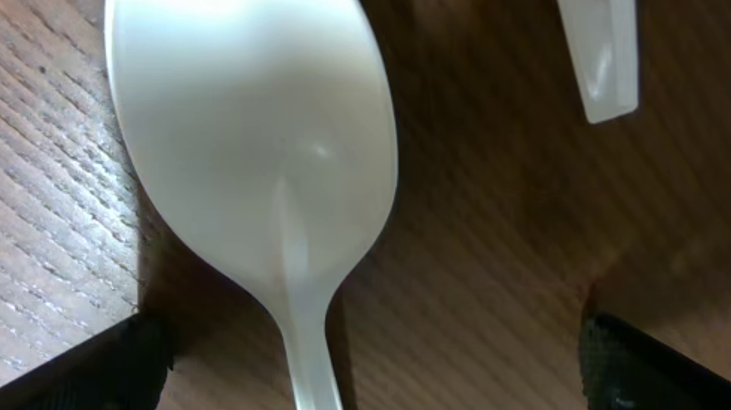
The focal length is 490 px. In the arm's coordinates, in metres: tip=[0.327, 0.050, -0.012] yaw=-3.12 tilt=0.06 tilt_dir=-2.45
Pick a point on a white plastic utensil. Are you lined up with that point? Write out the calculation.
White plastic utensil: at (249, 79)
Going straight down, the gripper lands at: (362, 332)
Offset right in the picture ≈ -0.017 m
Offset up in the picture ≈ 0.052 m
Picture right, in the arm's axes = (cos(yaw), sin(yaw)) = (cos(-3.12), sin(-3.12)) = (-1.000, -0.022)
Picture up, in the arm's axes = (-sin(yaw), cos(yaw)) = (0.022, -1.000)
Move = offset right * picture right + offset up * picture up = -0.017 * (-1.000, -0.022) + 0.052 * (0.022, -1.000) = (0.018, -0.052) m
Target = tip + move = (0.327, 0.050) + (0.018, -0.052) = (0.345, -0.002) m
Distance to move = sqrt(0.018^2 + (-0.052)^2) = 0.055 m
Lined up (within 0.02 m)? 0.055 >= 0.02, so no
